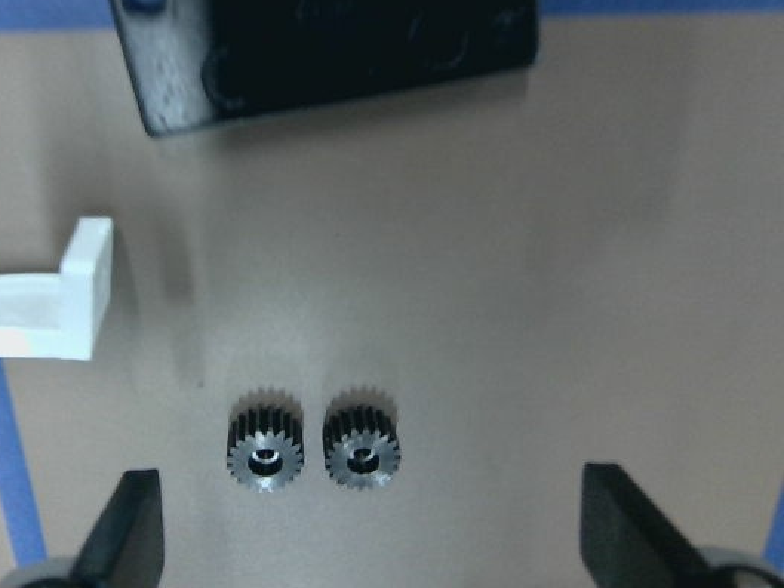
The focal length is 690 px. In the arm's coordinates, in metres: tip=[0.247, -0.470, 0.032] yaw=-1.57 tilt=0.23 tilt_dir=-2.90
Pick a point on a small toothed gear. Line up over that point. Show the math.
Small toothed gear: at (360, 443)
Spot straight below the gripper: (351, 395)
Offset right in the image: about 0.002 m
Offset up in the image: about -0.011 m
Image right, in the arm's axes = (cos(yaw), sin(yaw)) = (cos(-1.57), sin(-1.57)) = (0.001, -1.000)
Image up, in the arm's axes = (-sin(yaw), cos(yaw)) = (1.000, 0.001)
Move = offset right * image right + offset up * image up = 0.002 * (0.001, -1.000) + (-0.011) * (1.000, 0.001) = (-0.011, -0.002) m
Goal = tip + move = (0.247, -0.470) + (-0.011, -0.002) = (0.236, -0.472) m
Distance to move = sqrt((-0.011)^2 + (-0.002)^2) = 0.011 m
Lined up already (within 0.02 m)? 0.011 < 0.02, so yes
